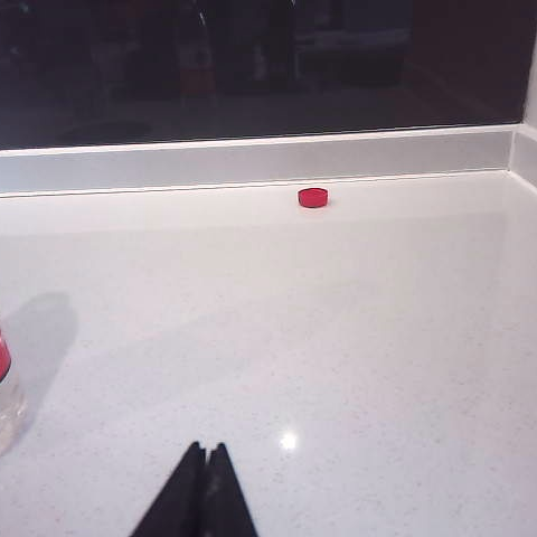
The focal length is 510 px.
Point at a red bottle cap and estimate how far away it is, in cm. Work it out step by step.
Location: (313, 198)
Opposite edges: (298, 198), (328, 198)
Apparent span = 328 − 298 = 30 px
True span ≈ 3.3 cm
Depth = focal length × true span ÷ apparent span = 510 × 3.3 ÷ 30 = 56.1 cm
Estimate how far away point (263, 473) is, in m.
0.234
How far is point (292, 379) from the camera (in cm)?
29.4
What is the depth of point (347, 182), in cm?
62.8
